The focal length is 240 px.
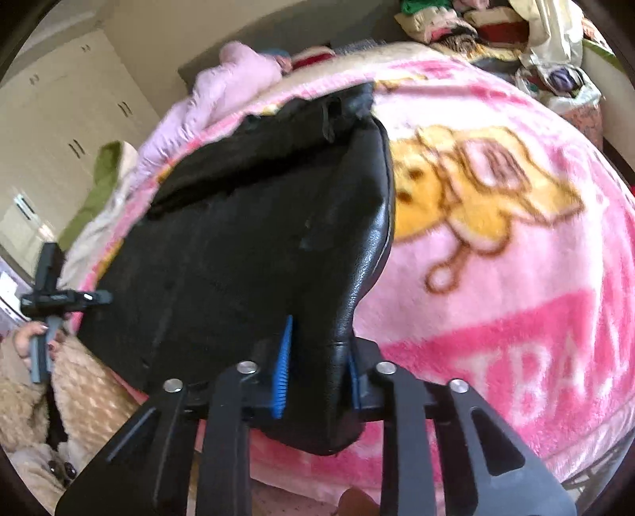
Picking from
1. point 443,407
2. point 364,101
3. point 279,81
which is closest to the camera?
point 443,407

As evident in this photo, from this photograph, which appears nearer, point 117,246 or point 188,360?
point 188,360

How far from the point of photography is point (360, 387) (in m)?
0.071

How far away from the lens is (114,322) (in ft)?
0.732

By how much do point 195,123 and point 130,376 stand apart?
1.056 m

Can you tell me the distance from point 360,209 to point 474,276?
75 mm

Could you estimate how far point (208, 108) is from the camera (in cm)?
85.9

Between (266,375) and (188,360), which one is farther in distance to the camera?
(188,360)

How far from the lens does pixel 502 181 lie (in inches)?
5.61

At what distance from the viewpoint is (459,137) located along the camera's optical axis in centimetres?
19.5

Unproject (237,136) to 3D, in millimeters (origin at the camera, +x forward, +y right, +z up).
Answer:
(378, -140, 220)

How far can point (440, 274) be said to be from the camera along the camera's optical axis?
126 millimetres

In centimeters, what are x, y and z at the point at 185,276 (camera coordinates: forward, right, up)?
(21.4, -12.7, -1.6)

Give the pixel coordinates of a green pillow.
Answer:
(106,167)

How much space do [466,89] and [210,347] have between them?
465mm

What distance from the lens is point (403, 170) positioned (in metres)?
0.193

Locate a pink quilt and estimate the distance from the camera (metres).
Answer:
(230, 75), 0.838 metres

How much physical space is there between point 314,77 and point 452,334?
3.636ft

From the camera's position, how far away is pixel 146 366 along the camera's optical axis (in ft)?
0.547

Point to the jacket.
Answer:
[237, 237]
